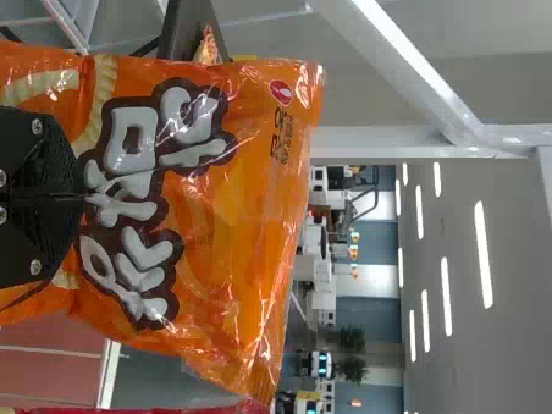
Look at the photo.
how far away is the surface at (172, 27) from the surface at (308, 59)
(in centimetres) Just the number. 80.7
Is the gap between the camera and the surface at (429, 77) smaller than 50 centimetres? yes
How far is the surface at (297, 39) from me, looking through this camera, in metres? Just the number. 1.815
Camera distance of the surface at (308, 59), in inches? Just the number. 72.9
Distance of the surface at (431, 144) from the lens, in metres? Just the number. 0.294
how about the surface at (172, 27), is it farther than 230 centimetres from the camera no
